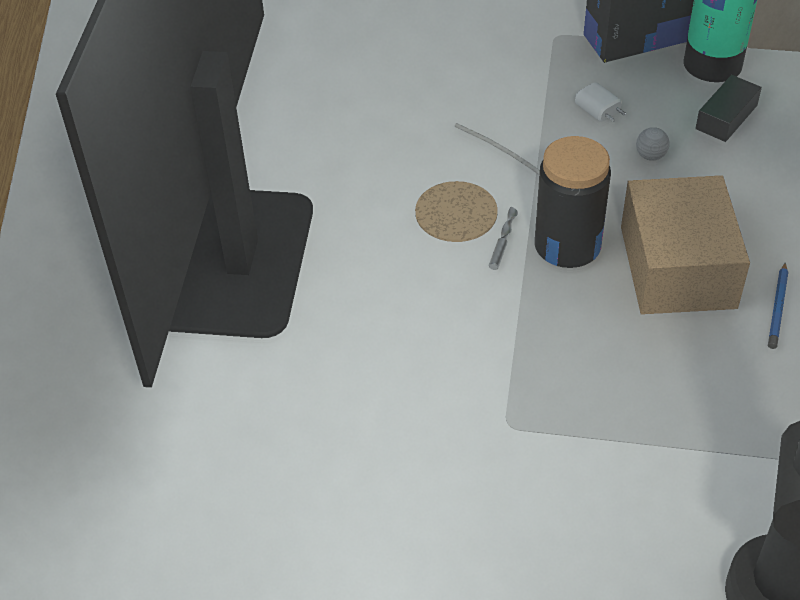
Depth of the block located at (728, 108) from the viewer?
Approximately 156 cm
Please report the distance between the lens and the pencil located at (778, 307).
Approximately 138 cm
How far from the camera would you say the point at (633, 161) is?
Approximately 155 cm
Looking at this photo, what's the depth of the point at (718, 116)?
Approximately 155 cm
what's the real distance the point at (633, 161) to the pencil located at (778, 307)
Approximately 28 cm
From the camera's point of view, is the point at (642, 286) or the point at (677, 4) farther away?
The point at (677, 4)
